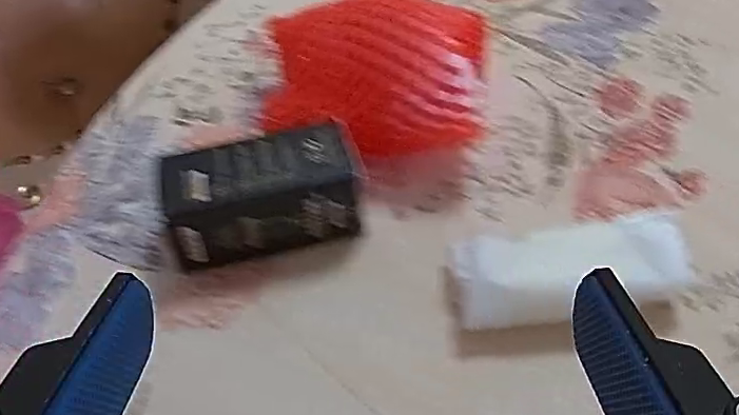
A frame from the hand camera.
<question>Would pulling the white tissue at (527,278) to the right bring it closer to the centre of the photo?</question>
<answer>no</answer>
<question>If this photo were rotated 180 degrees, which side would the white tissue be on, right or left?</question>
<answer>left</answer>
